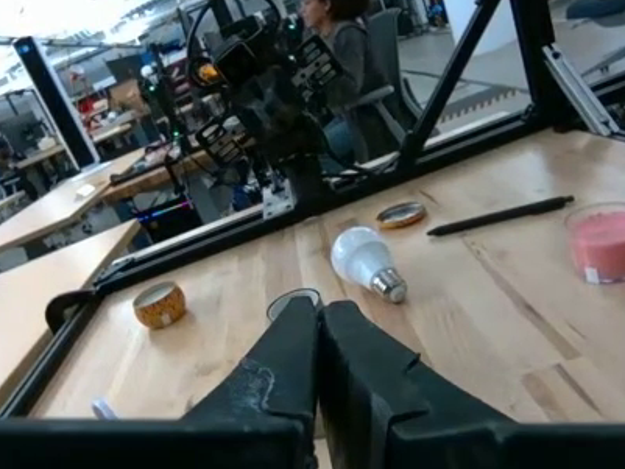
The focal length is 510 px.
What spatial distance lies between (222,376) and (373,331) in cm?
39.4

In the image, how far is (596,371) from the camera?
0.318 m

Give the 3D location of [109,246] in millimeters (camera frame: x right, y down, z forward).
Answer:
(-483, 30, 1168)

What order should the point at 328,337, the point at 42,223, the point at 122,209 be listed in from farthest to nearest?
1. the point at 122,209
2. the point at 42,223
3. the point at 328,337

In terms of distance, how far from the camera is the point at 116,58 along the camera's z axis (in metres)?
4.442

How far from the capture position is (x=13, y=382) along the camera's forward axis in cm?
68.4

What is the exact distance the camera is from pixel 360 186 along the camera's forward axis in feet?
2.477

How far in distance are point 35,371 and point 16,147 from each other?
15.133 feet

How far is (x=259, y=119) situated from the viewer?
0.568 metres

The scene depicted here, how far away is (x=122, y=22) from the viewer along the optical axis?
447.2 centimetres

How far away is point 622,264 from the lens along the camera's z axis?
1.248ft

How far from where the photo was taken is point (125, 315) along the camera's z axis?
2.202 ft

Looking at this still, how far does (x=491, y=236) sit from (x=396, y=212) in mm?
147

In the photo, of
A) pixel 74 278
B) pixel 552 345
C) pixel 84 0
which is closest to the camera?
pixel 552 345

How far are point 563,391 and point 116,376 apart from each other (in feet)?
1.375

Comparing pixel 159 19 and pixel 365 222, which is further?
pixel 159 19

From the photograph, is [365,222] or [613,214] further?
[365,222]

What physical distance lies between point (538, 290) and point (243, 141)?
35.0 centimetres

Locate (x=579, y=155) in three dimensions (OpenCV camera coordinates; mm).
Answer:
(315, -94, 622)

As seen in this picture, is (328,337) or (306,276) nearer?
(328,337)

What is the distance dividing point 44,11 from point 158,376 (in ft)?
16.020

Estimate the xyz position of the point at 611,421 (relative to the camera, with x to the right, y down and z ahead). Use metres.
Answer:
(0.161, 0.101, 0.283)

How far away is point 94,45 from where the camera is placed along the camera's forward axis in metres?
4.459
